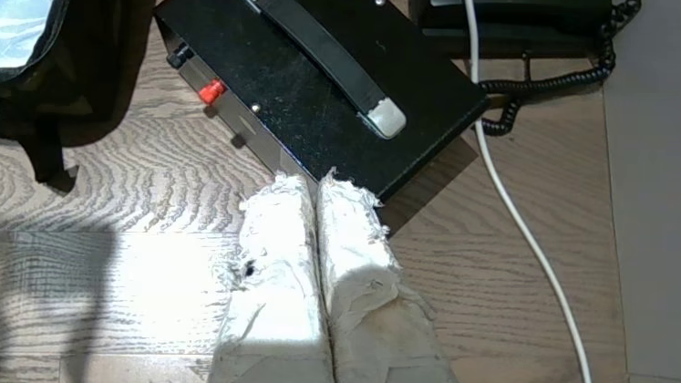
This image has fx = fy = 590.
Measured in 3D, the distance from the spot at (499, 326) to the case seen at (313, 67) is 34.5 cm.
The direct distance between the spot at (589, 149) and the spot at (296, 50) works out to 37.5 cm.
In the comparison between the case seen at (313, 67) and the spot at (142, 67), the closer to the camera is the case seen at (313, 67).
Depth-wise, of the spot at (63, 361) and the spot at (589, 149), the nearer is the spot at (63, 361).
